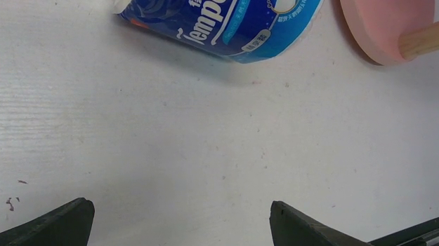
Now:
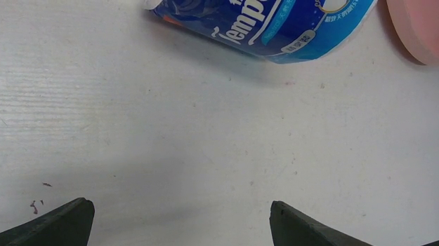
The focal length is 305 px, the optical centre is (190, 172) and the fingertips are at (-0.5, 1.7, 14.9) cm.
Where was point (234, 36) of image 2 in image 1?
[198, 37]
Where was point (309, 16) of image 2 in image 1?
[263, 16]
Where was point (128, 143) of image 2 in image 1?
[102, 140]
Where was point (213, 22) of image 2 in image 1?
[177, 24]
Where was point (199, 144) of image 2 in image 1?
[171, 140]
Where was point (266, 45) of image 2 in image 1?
[227, 44]
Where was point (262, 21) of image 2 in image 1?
[221, 21]
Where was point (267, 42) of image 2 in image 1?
[228, 42]
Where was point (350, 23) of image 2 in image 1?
[300, 22]
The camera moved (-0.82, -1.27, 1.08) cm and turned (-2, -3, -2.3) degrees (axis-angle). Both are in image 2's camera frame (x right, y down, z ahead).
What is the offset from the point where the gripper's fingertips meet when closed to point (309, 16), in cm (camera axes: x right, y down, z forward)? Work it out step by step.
In image 1: (263, 16)
Lens distortion: small
With the camera's turn undone = (263, 16) rotated by (2, 3, 2.3) degrees = (288, 3)
Parallax in x = 288 - 309 = -21 px
Pixels from centre = 288 - 190 = 98 px
Depth = (focal length × move right - pixels from centre × move ahead) / parallax = (305 × (-0.82) - 98 × 1.08) / (-21) = (-250.1 - 105.84) / (-21) = -355.94 / (-21) = 16.9 cm
Right of the camera = (x - centre x) × depth / focal length = (309 - 190) × 16.9 / 305 = 6.6 cm
Down from the camera = (y - centre y) × depth / focal length = (16 - 172) × 16.9 / 305 = -8.6 cm
From the fingertips = (right, down, depth) - fingertips = (6.6, -8.6, 16.9) - (-0.5, 1.7, 14.9) = (7.1, -10.3, 2.0) cm
Is that point where the fingertips would close? no
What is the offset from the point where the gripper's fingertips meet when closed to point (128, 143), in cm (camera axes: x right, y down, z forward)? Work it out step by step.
In image 1: (102, 140)
Lens distortion: small
With the camera's turn undone = (102, 140) rotated by (2, 3, 2.3) degrees = (120, 127)
Parallax in y = 127 - 143 = -16 px
Pixels from centre = 127 - 172 = -45 px
Depth = (focal length × move down - pixels from centre × move ahead) / parallax = (305 × (-1.27) - (-45) × 1.08) / (-16) = (-387.35 - (-48.6)) / (-16) = -338.75 / (-16) = 21.2 cm
Right of the camera = (x - centre x) × depth / focal length = (128 - 190) × 21.2 / 305 = -4.3 cm
Down from the camera = (y - centre y) × depth / focal length = (143 - 172) × 21.2 / 305 = -2.0 cm
From the fingertips = (right, down, depth) - fingertips = (-4.3, -2.0, 21.2) - (-0.5, 1.7, 14.9) = (-3.8, -3.7, 6.3) cm
Is that point where the fingertips would close? no
